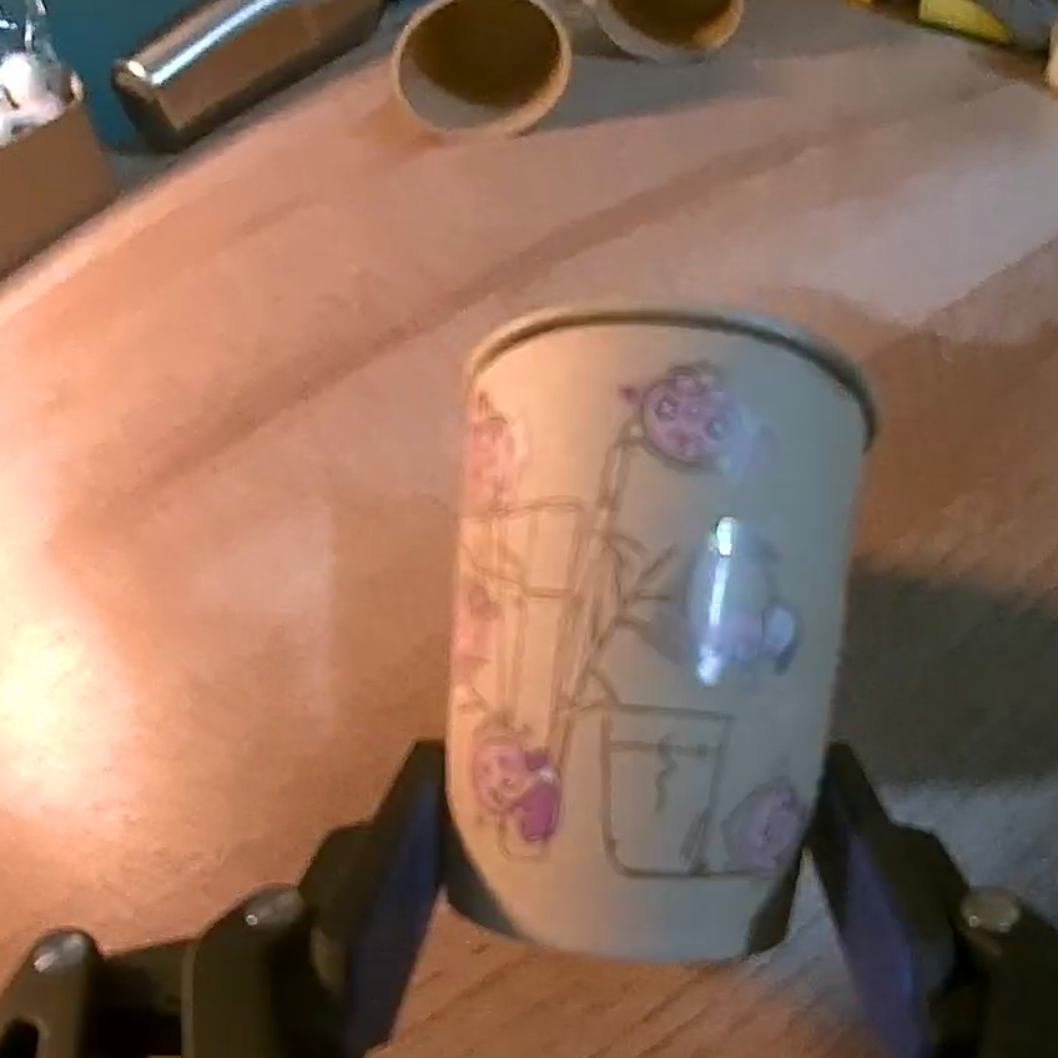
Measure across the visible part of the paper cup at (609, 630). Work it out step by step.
Actual size: about 5.1 cm
Edge pixels: (455, 620), (838, 645)
Size in the image = sqrt((838 - 455)^2 + (645 - 620)^2) = 384 px
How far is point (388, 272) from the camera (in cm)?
24.0
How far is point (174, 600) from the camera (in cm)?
17.7
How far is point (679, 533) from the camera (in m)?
0.088
